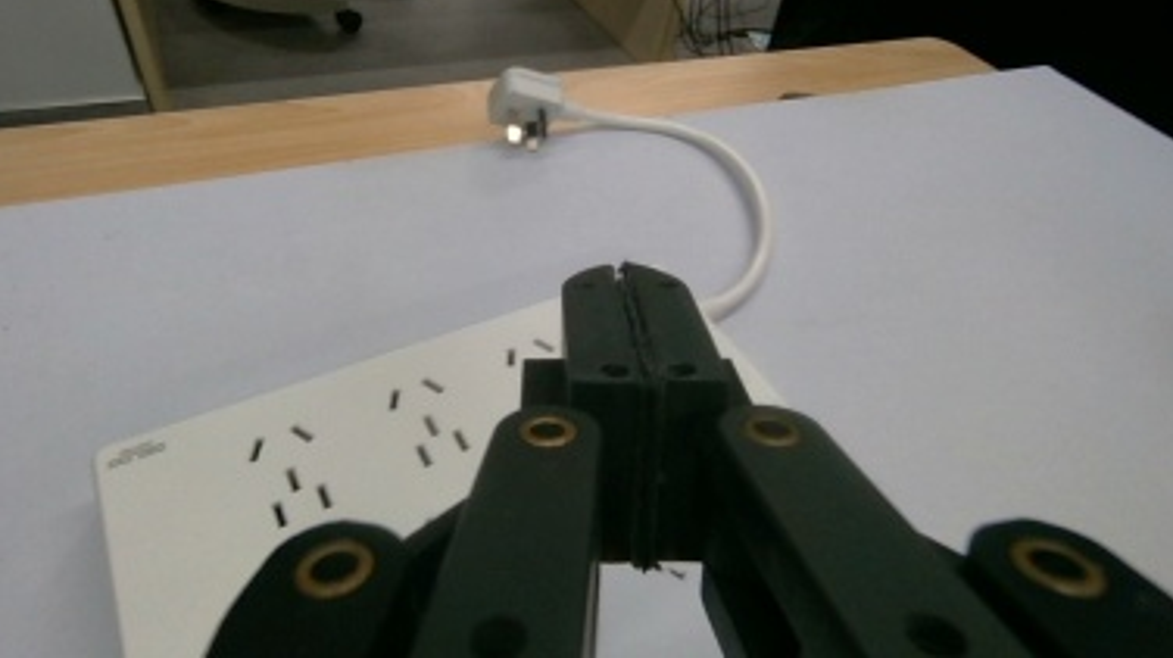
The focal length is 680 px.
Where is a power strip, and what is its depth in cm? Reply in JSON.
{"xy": [354, 447], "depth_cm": 21.1}
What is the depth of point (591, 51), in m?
1.793
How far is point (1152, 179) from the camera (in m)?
0.466
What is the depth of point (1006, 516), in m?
0.262
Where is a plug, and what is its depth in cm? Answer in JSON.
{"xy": [528, 88], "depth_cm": 36.2}
